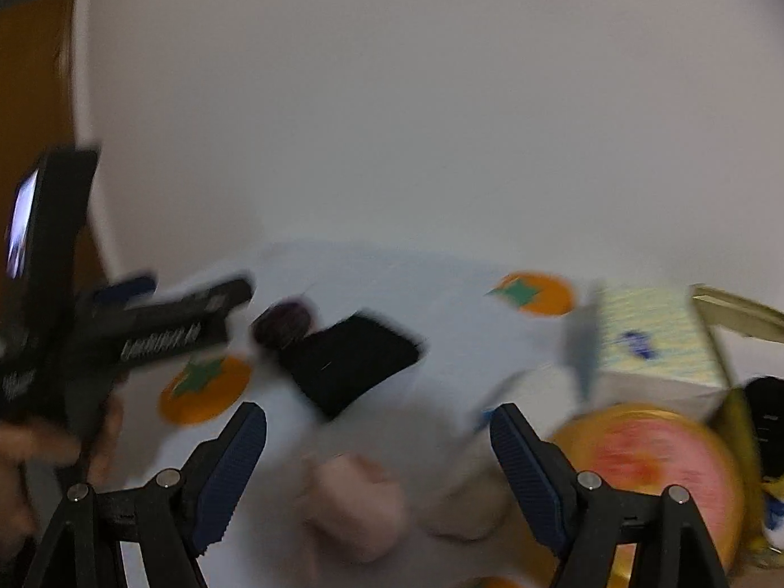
<question>the scrunchie near (x=284, y=321) vs the tissue box near (x=649, y=349), which is further away</question>
<answer>I'd go with the scrunchie.</answer>
<question>Can you estimate how wide the scrunchie near (x=284, y=321) actually is?</question>
<answer>50 millimetres wide.</answer>
